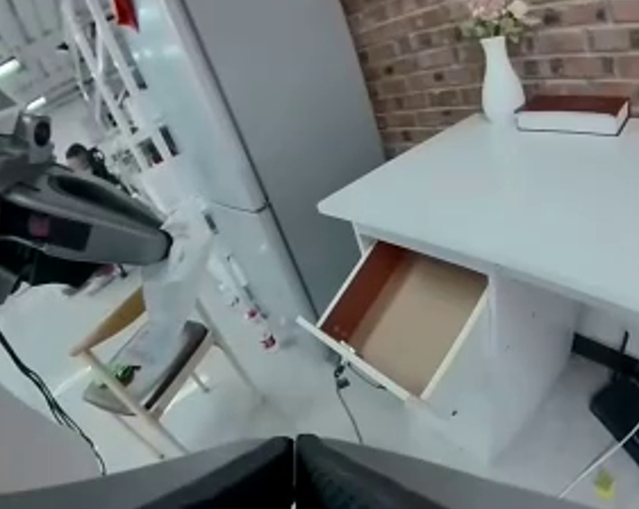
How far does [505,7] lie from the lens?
0.664 m

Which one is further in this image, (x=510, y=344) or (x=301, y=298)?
(x=301, y=298)

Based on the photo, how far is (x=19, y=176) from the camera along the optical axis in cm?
17.3

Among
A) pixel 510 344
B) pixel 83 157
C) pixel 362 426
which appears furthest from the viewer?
pixel 83 157

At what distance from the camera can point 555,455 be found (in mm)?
822

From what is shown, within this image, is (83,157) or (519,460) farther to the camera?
(83,157)

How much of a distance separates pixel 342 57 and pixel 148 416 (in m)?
1.305

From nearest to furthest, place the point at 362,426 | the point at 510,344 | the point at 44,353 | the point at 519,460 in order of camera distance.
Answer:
the point at 510,344 < the point at 519,460 < the point at 362,426 < the point at 44,353

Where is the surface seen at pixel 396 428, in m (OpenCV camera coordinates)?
(0.270, 0.588, 1.086)

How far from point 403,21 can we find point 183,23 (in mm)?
692

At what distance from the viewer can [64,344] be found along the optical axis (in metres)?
2.225

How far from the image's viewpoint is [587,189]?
0.481m

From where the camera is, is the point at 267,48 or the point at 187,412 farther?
the point at 187,412

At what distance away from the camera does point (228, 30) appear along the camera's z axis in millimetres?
855

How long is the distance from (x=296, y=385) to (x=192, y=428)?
0.502 meters

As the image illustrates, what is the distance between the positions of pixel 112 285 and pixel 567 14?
347.9 centimetres

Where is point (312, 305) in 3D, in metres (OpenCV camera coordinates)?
(-0.025, 0.195, 1.293)

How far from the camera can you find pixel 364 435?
43.38 inches

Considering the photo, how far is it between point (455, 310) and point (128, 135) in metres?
2.288

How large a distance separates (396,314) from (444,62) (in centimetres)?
79.9

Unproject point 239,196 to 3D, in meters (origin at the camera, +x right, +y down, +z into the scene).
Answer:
(-0.259, -0.191, 1.090)

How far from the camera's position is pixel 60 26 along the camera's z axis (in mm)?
3508

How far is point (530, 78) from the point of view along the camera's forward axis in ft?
2.653
